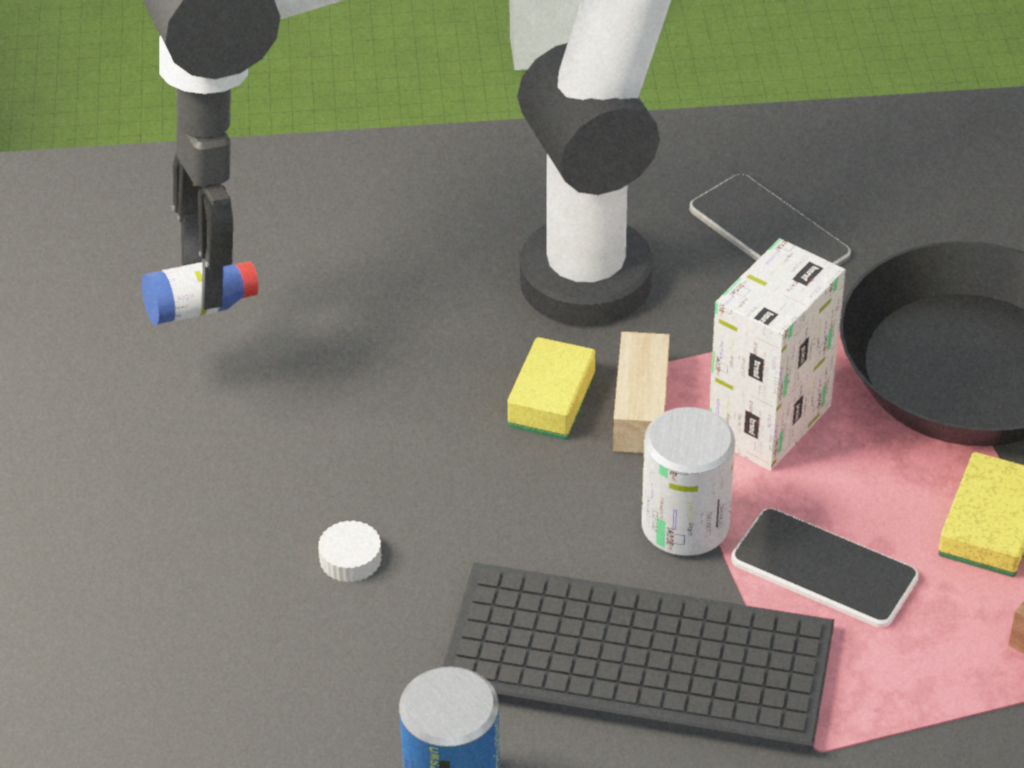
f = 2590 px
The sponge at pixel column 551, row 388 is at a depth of 2.27 m.
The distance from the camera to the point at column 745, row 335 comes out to 2.15 m.
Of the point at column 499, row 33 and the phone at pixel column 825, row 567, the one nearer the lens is the phone at pixel column 825, row 567.
